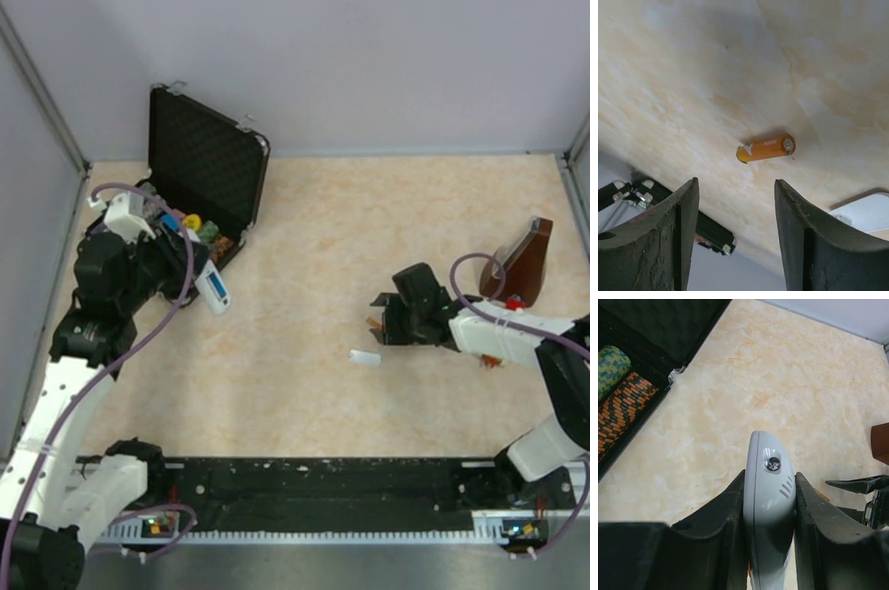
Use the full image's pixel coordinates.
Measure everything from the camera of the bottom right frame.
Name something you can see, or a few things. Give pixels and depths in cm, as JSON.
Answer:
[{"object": "remote", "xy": [771, 458], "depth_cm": 10.5}]

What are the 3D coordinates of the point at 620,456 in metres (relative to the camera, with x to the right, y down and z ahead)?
(-0.160, 0.016, 0.362)

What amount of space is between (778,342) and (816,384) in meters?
0.13

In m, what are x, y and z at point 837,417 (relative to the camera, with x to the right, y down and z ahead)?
(0.222, -0.064, 0.601)

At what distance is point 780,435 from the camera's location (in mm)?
502

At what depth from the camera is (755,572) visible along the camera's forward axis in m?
0.11

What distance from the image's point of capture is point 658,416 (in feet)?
1.32

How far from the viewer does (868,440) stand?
24.93 inches

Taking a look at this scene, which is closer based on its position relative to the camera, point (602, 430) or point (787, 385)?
point (602, 430)

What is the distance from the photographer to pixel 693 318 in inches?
13.86

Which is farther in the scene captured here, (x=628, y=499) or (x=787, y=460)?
(x=628, y=499)

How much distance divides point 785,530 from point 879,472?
61.2 cm

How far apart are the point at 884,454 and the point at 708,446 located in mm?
439

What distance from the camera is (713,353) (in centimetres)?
48.6

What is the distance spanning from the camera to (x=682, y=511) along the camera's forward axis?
1.237 feet

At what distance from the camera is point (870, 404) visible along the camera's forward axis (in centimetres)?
68.8

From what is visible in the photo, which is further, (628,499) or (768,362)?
(768,362)

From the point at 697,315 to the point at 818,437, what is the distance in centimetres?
33.6
